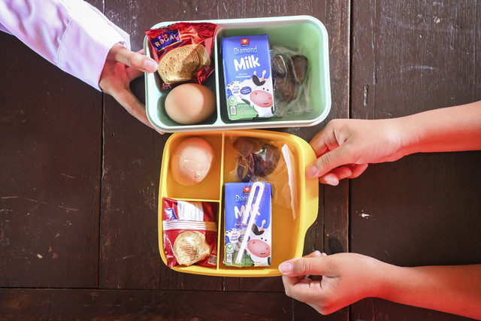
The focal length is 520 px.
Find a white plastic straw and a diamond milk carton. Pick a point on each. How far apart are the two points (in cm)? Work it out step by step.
White plastic straw: at (250, 213), depth ≈ 54.0 cm
Diamond milk carton: at (248, 77), depth ≈ 52.5 cm
Gap across the image ≈ 14.0 cm
Depth gap = 54.0 - 52.5 = 1.5 cm
Distance = sqrt(gap across the image^2 + depth gap^2) = sqrt(14.0^2 + 1.5^2) = 14.1 cm
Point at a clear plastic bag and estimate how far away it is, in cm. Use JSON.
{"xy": [290, 81], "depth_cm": 54.9}
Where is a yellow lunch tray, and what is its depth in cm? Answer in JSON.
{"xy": [215, 189], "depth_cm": 56.9}
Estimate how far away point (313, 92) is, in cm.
54.3
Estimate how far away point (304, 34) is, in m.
0.539
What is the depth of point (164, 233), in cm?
53.6
